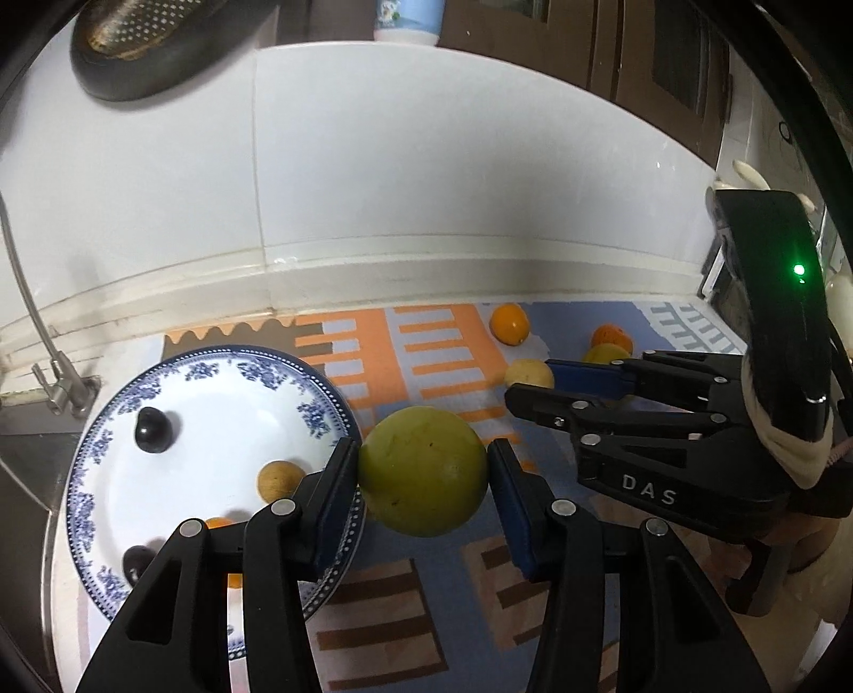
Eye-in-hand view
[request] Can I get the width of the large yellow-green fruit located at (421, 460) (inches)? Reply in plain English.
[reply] In reality, the large yellow-green fruit located at (421, 460) is 1.8 inches wide.
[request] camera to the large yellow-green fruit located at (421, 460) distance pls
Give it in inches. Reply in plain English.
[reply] The distance between the lens and the large yellow-green fruit located at (421, 460) is 4.0 inches.
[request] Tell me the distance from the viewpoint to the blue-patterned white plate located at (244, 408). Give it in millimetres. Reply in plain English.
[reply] The z-distance from the camera to the blue-patterned white plate located at (244, 408) is 196 millimetres.
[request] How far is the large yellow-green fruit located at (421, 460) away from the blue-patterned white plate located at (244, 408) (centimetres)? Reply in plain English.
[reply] As the crow flies, the large yellow-green fruit located at (421, 460) to the blue-patterned white plate located at (244, 408) is 15.2 centimetres.
